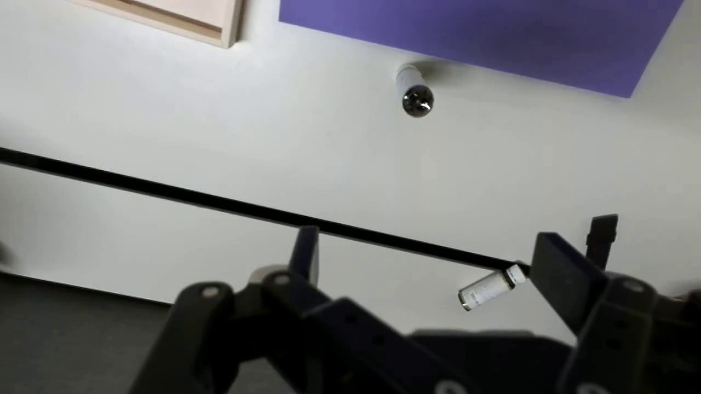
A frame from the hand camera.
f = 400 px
In this image, the depth of the grey-white table near (219, 121) is roughly 38.2 cm.
In this image, the depth of the slim whitish vial near (414, 90) is roughly 29.1 cm.
In this image, the depth of the flat purple mat near (493, 29) is roughly 34.2 cm.
In this image, the depth of the spot at (242, 258) is roughly 46.7 cm.
In this image, the depth of the spot at (44, 90) is roughly 36.9 cm.
In this image, the depth of the spot at (314, 19) is roughly 33.6 cm.
The distance separating the slim whitish vial near (414, 90) and the grey-white table near (219, 121) is roughly 19.4 cm.
